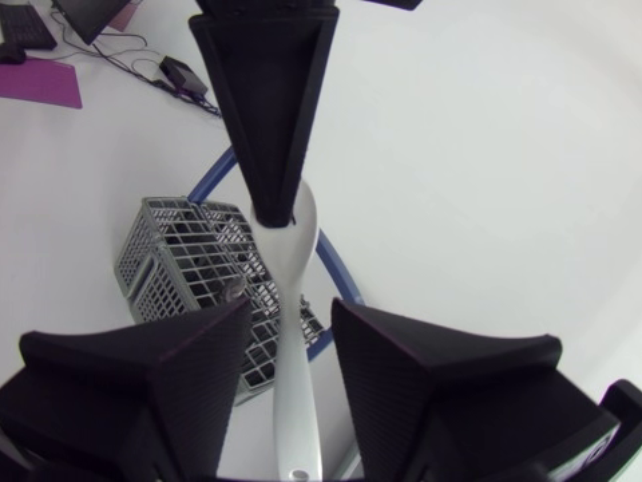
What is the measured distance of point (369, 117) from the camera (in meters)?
0.776

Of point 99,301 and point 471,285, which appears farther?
point 471,285

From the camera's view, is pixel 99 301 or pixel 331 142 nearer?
pixel 99 301

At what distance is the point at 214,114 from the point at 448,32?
2.705ft

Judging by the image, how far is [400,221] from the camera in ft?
2.501

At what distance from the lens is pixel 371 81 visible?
30.05 inches

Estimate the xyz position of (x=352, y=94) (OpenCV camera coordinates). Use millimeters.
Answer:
(96, -414, 793)

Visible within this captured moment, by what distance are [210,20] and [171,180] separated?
54.3cm

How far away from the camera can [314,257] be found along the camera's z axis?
0.753m

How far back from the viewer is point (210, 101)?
99.9 cm

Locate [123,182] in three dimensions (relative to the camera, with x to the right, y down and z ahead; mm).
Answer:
(-329, -95, 426)

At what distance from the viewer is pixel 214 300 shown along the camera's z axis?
25.4 cm

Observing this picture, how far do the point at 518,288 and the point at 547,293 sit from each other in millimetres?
88

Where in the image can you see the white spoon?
(296,375)

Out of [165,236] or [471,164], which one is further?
[471,164]

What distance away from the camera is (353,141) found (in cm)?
80.3

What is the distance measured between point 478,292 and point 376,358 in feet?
2.390

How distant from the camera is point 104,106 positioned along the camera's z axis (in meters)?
0.512
